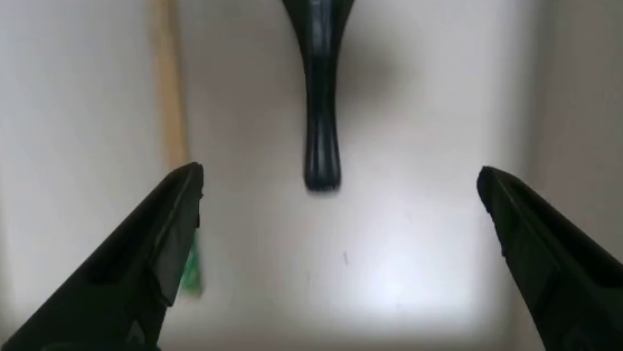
[request] camera to the spot at pixel column 360, row 34 distance pls
Options: 80.6 cm | 21.4 cm | 41.6 cm | 156.3 cm
[reply] 21.4 cm
[request] Compute the depth of the spot at pixel column 314, row 252 in camera coordinates.
Options: 14.4 cm | 24.5 cm | 8.5 cm
[reply] 24.5 cm
[request] Tell me the distance from the viewpoint to the spot at pixel column 548, row 40.
Options: 20.6 cm | 11.4 cm
[reply] 20.6 cm
[request] How far back from the lens is the spot at pixel column 300, row 164?
Options: 12.2 cm | 6.4 cm | 45.0 cm | 23.5 cm
[reply] 23.5 cm
[request] Give me the depth of the spot at pixel column 105, row 193.
Options: 43.9 cm | 23.3 cm
[reply] 23.3 cm
